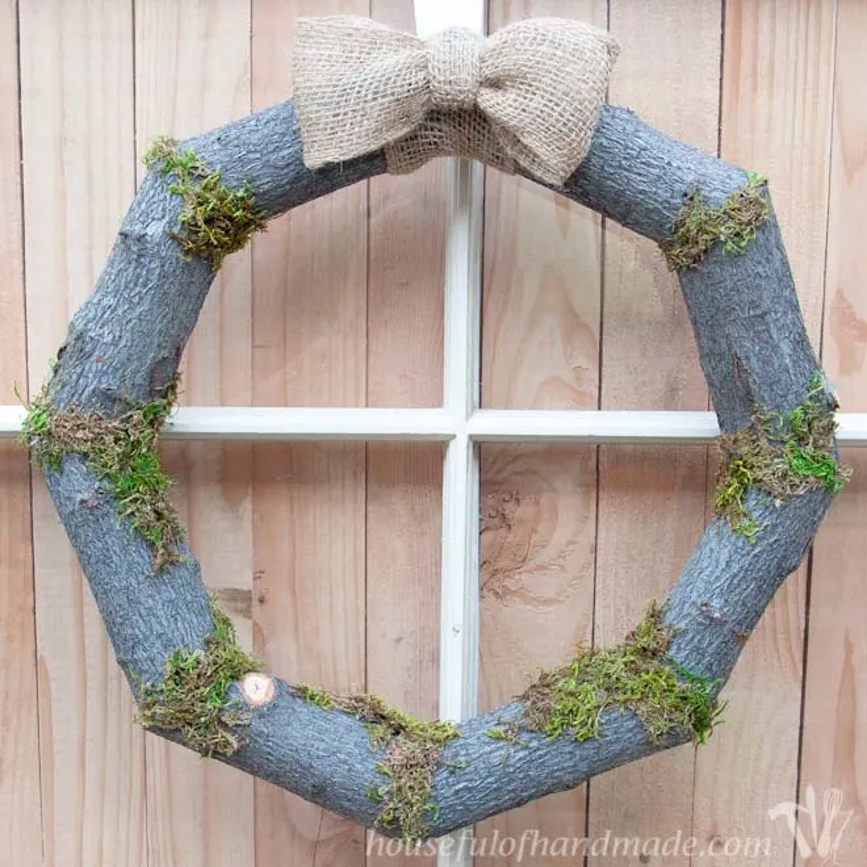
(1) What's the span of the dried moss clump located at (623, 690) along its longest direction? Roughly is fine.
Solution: 0.13m.
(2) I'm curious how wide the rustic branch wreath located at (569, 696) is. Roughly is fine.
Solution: 0.52m.
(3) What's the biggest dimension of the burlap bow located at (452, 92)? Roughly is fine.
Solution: 0.20m.
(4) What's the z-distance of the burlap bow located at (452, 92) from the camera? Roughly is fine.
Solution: 0.85m.
